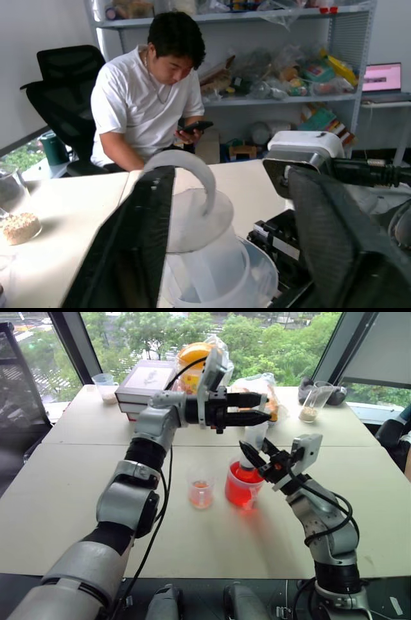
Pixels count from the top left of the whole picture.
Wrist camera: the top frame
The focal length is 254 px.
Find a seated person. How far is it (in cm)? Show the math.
Location: (151, 108)
Opposite edges: (93, 89), (201, 92)
Apparent size = sqrt((201 - 93)^2 + (92 - 89)^2) = 108 px
Real size ≈ 47.3 cm
Distance from the camera = focal length * real size / apparent size = 254 * 47.3 / 108 = 111.2 cm
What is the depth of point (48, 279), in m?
0.356
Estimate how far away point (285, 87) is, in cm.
149.0
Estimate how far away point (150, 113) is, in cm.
102.7
